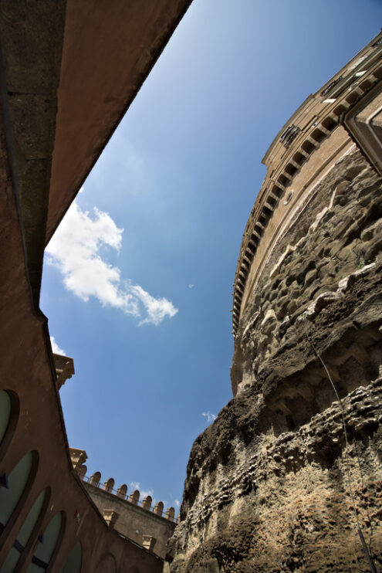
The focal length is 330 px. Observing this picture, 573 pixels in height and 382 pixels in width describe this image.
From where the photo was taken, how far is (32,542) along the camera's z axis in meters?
7.11

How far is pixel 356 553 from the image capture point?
3.14m

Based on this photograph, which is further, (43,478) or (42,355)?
(43,478)

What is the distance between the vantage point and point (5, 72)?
84.2 inches

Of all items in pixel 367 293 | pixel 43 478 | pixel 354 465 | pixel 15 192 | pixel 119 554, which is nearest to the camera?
pixel 15 192

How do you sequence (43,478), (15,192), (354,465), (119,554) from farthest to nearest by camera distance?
1. (119,554)
2. (43,478)
3. (354,465)
4. (15,192)

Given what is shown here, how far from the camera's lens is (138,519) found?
22.0 metres

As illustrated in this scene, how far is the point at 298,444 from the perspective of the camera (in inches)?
179

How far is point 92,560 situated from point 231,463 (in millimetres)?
8953

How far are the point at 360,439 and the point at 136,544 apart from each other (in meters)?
14.5

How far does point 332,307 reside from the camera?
5094 mm

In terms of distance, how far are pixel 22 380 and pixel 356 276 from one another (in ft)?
18.0

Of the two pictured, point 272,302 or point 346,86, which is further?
point 346,86

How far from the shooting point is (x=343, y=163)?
29.4 ft

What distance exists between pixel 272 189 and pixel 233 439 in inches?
362

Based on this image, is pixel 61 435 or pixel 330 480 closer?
pixel 330 480

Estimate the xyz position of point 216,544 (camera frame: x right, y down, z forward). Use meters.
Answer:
(0.40, 4.07, 5.22)

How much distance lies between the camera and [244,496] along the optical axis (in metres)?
5.24

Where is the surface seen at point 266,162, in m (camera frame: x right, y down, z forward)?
(3.74, -6.13, 16.34)

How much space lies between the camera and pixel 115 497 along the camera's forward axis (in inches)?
866

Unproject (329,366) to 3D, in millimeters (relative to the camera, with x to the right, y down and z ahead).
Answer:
(1894, 1095, 4527)

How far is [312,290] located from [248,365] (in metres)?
3.05

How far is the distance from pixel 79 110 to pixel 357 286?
13.9 feet
